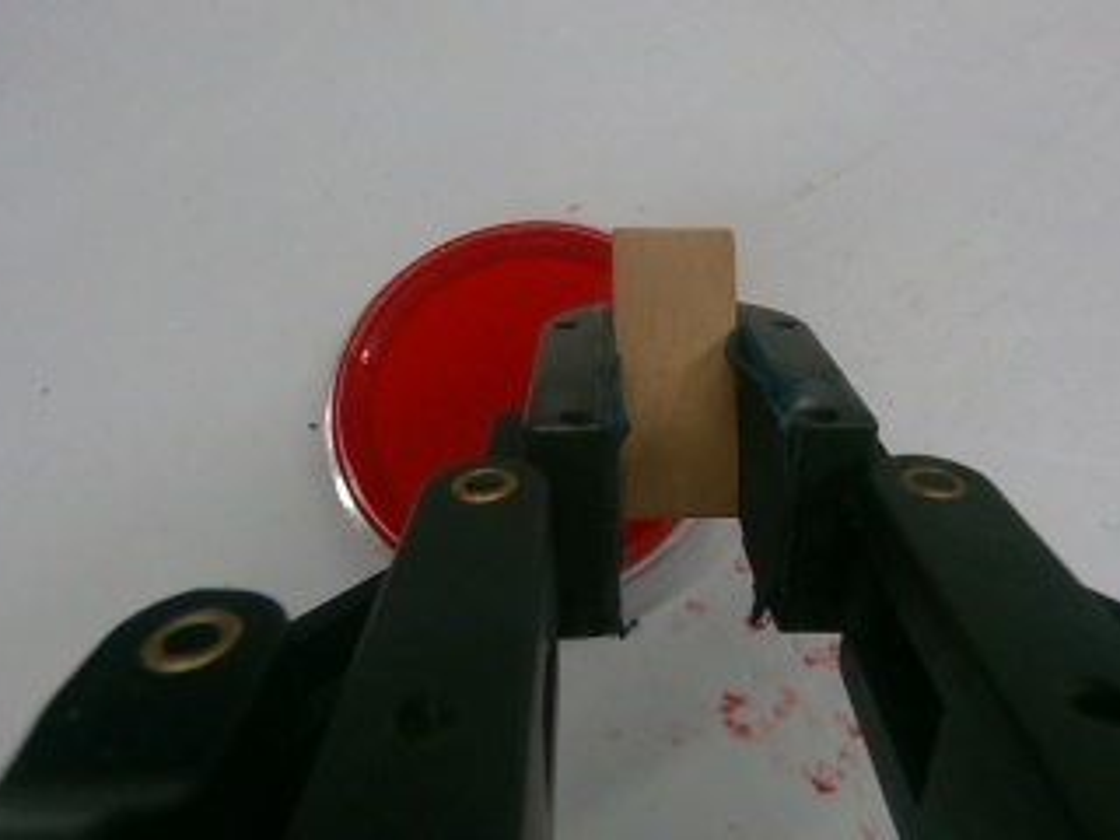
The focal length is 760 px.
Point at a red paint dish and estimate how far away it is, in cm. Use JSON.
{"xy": [442, 344], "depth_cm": 15.1}
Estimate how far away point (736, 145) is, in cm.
17.9
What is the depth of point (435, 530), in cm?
7.1
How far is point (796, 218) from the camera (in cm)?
17.3
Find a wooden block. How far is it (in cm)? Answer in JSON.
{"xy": [673, 264], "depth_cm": 10.2}
